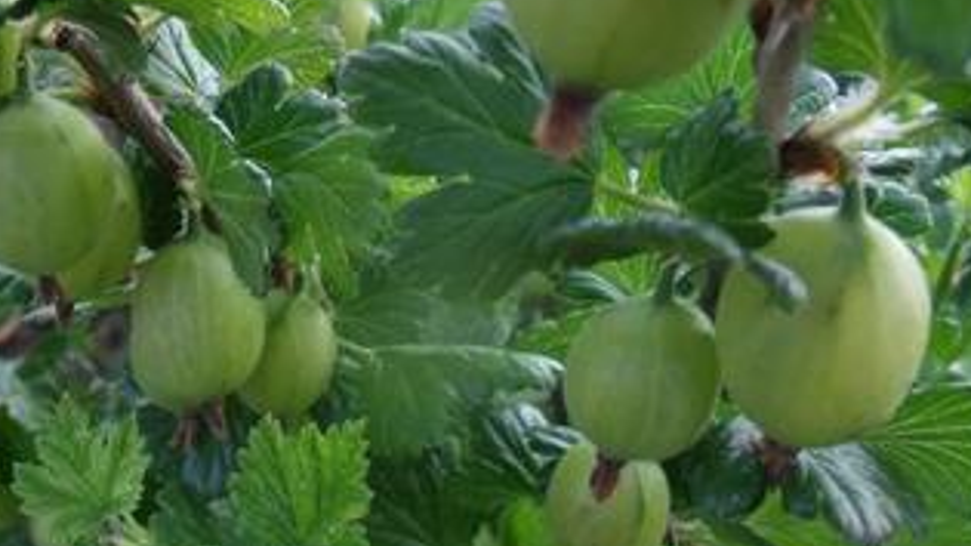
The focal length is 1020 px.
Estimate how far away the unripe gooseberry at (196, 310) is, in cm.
12.3
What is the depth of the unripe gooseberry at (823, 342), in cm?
9.7
